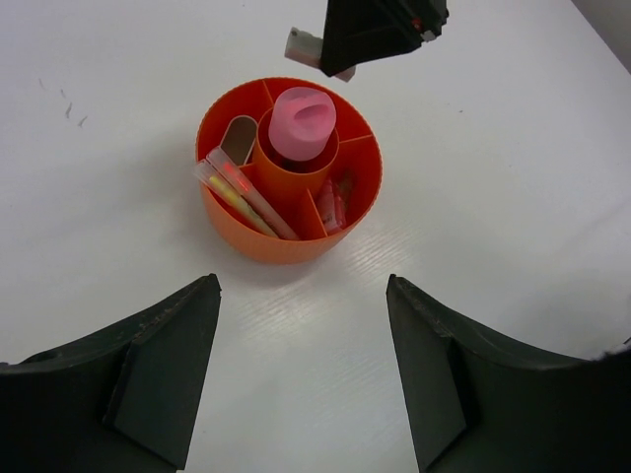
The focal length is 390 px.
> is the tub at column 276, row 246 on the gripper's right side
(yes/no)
No
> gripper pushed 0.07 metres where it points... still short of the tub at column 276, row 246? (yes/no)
Yes
